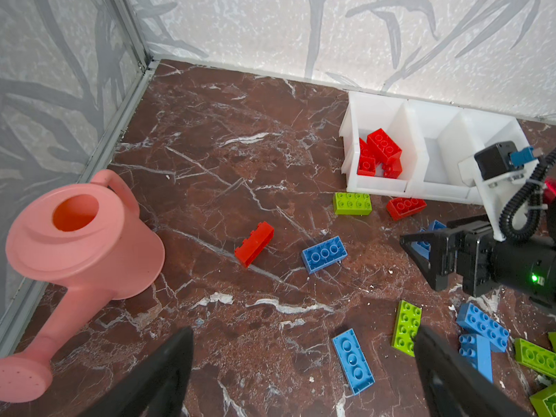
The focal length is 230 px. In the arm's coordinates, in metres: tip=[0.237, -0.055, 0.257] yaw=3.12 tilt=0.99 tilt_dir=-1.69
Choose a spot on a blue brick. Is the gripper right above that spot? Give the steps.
Blue brick: at (347, 348)
Where the gripper would land: (274, 347)
Error right in the picture ≈ 0.099 m
Error up in the picture ≈ -0.002 m
Picture right, in the arm's axes = (cos(yaw), sin(yaw)) = (cos(3.12), sin(3.12)) = (-1.000, 0.022)
Picture up, in the arm's axes = (-sin(yaw), cos(yaw)) = (-0.022, -1.000)
Move = error right · picture right + error up · picture up = 0.099 · (-1.000, 0.022) + (-0.002) · (-0.022, -1.000) = (-0.099, 0.004) m
Target = tip + move = (0.237, -0.055) + (-0.099, 0.004) = (0.138, -0.051) m
Distance to move = √((-0.099)² + 0.004²) = 0.099 m
Lined up (within 0.02 m)? 0.099 ≥ 0.02, so no
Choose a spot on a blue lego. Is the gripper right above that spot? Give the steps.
Blue lego: at (472, 319)
Where the gripper would land: (274, 347)
Error right in the picture ≈ 0.293 m
Error up in the picture ≈ 0.032 m
Picture right, in the arm's axes = (cos(yaw), sin(yaw)) = (cos(3.12), sin(3.12)) = (-1.000, 0.022)
Picture up, in the arm's axes = (-sin(yaw), cos(yaw)) = (-0.022, -1.000)
Move = error right · picture right + error up · picture up = 0.293 · (-1.000, 0.022) + 0.032 · (-0.022, -1.000) = (-0.294, -0.026) m
Target = tip + move = (0.237, -0.055) + (-0.294, -0.026) = (-0.057, -0.081) m
Distance to move = √((-0.294)² + (-0.026)²) = 0.295 m
Lined up (within 0.02 m)? 0.295 ≥ 0.02, so no
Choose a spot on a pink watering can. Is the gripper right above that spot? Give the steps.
Pink watering can: at (81, 242)
Where the gripper would land: (274, 347)
Error right in the picture ≈ -0.192 m
Error up in the picture ≈ 0.082 m
Picture right, in the arm's axes = (cos(yaw), sin(yaw)) = (cos(3.12), sin(3.12)) = (-1.000, 0.022)
Picture up, in the arm's axes = (-sin(yaw), cos(yaw)) = (-0.022, -1.000)
Move = error right · picture right + error up · picture up = -0.192 · (-1.000, 0.022) + 0.082 · (-0.022, -1.000) = (0.190, -0.086) m
Target = tip + move = (0.237, -0.055) + (0.190, -0.086) = (0.427, -0.141) m
Distance to move = √(0.190² + (-0.086)²) = 0.209 m
Lined up (within 0.02 m)? 0.209 ≥ 0.02, so no
